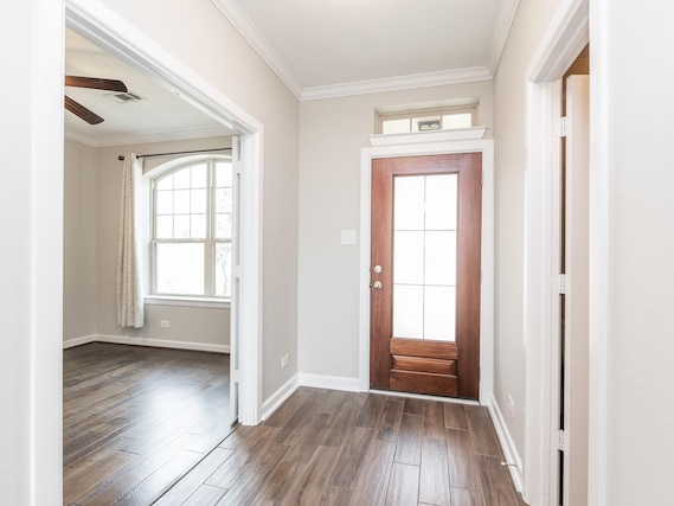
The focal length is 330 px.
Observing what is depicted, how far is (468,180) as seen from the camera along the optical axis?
9.20ft

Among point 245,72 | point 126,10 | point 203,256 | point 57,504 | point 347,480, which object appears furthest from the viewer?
point 203,256

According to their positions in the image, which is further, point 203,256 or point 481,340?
point 203,256

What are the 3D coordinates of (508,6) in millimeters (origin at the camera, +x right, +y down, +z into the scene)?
(1034, -1481, 1972)

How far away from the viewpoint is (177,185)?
462cm

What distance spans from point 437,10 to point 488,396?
9.48ft

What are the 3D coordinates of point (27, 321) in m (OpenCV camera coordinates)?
(-0.96, 0.21, 1.04)

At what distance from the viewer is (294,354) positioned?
10.2 ft

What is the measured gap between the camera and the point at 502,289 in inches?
94.5

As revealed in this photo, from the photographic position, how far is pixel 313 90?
312 cm

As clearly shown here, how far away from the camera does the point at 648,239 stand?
2.46 feet

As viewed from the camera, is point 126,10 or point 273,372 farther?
point 273,372

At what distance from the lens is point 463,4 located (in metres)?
2.04

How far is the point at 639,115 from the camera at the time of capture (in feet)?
2.56

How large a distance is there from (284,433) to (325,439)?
30 cm

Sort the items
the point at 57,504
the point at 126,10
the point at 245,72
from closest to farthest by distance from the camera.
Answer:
the point at 57,504 < the point at 126,10 < the point at 245,72

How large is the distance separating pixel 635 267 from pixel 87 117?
143 inches

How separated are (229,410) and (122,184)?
3.54 m

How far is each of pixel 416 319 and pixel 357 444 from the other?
3.88ft

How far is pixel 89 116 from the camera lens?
2.77 m

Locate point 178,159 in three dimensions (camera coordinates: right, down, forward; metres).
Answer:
(-2.12, -1.25, 4.44)

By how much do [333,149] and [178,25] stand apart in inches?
65.0

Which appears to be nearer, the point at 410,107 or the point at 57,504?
the point at 57,504
